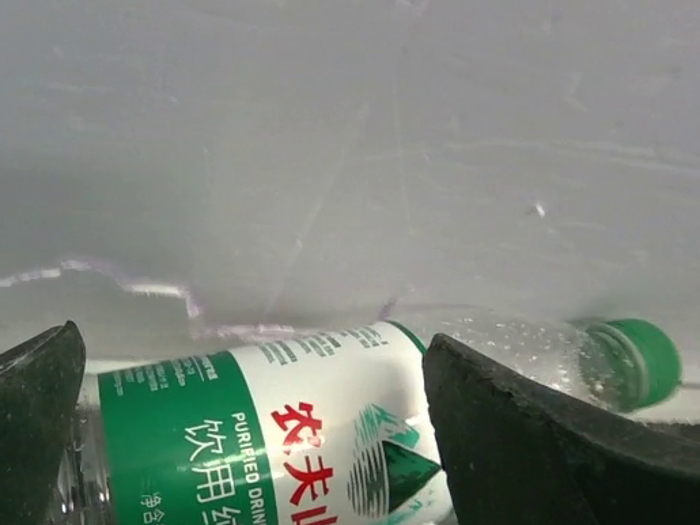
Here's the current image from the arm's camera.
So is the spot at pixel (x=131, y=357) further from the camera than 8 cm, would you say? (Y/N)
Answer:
Y
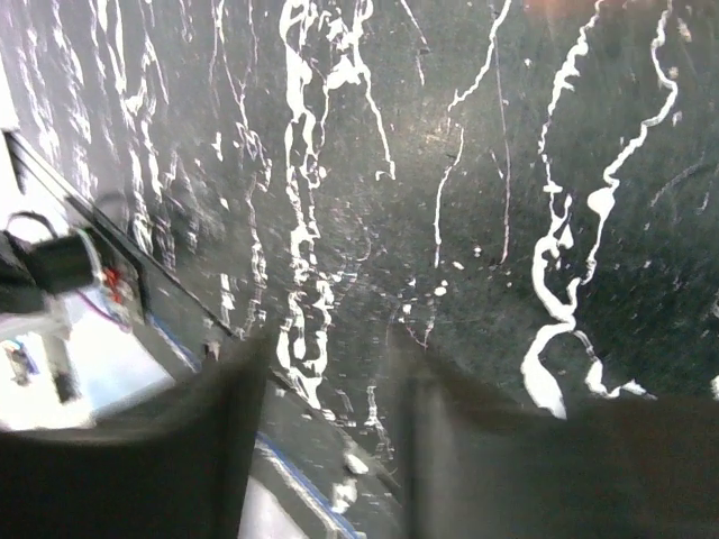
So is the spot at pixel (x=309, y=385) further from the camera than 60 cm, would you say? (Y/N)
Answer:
N
